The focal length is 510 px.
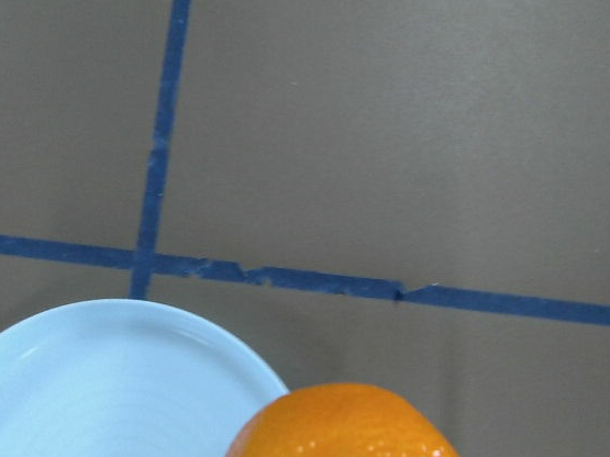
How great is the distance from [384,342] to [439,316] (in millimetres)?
30

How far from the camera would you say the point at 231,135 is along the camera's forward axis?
10.52 inches

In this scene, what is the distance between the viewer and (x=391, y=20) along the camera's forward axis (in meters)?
0.278

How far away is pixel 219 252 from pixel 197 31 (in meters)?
0.123

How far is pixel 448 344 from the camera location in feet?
0.821

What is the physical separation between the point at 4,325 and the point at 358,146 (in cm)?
20.2

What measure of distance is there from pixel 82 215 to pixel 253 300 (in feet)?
0.324

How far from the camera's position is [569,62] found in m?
0.273

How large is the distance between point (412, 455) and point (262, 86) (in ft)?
0.649

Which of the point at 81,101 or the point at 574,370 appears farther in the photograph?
the point at 81,101

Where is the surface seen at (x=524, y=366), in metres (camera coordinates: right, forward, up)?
(0.106, 0.248, -0.067)

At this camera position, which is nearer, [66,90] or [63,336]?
[63,336]

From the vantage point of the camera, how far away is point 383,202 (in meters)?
0.261

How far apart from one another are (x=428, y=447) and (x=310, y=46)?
210mm

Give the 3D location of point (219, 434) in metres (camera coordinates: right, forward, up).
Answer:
(-0.041, 0.242, -0.098)

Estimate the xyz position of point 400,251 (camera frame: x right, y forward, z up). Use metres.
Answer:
(0.048, 0.257, -0.011)

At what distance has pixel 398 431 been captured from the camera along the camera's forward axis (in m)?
0.146

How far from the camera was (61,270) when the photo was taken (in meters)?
0.258

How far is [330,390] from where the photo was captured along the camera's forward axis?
0.525 ft

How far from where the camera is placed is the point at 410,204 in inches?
10.27

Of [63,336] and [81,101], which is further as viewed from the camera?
[81,101]
